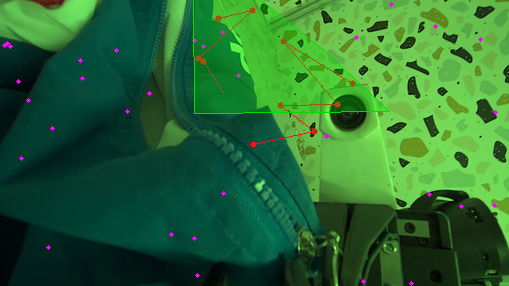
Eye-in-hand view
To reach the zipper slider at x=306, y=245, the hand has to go right.
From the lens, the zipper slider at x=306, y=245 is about 3.6 inches away.
